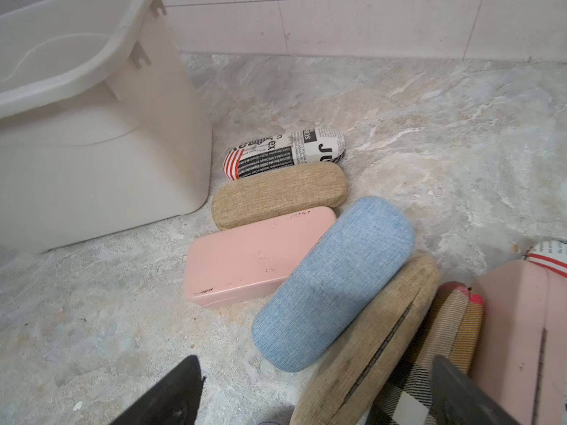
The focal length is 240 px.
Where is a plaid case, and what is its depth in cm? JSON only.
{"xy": [448, 332], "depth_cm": 15.7}
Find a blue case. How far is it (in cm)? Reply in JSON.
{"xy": [364, 248], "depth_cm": 18.6}
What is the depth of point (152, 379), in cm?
23.5
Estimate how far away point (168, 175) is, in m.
0.265
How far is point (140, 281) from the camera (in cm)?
29.2
